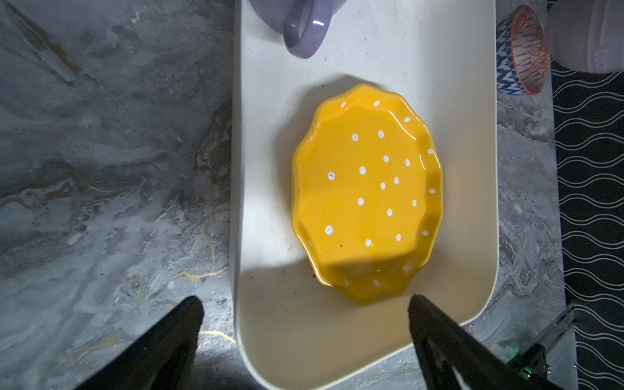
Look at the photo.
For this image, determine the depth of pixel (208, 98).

approx. 0.17 meters

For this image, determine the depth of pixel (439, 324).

approx. 0.08 meters

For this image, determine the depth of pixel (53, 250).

approx. 0.13 meters

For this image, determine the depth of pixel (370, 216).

approx. 0.22 meters

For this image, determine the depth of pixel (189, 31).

approx. 0.17 meters

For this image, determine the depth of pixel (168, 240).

approx. 0.16 meters

